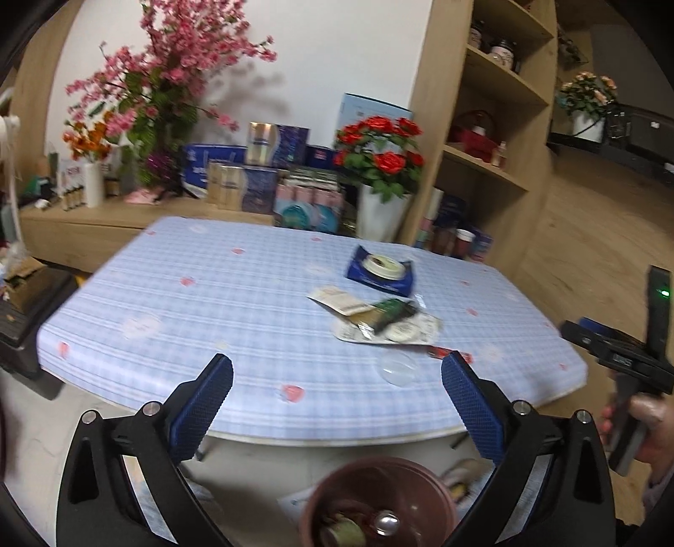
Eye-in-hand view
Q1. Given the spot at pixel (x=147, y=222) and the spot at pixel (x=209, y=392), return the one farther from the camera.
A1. The spot at pixel (x=147, y=222)

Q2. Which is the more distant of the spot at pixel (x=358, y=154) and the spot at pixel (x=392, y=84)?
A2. The spot at pixel (x=392, y=84)

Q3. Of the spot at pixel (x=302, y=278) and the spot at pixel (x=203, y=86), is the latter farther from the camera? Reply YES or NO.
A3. YES

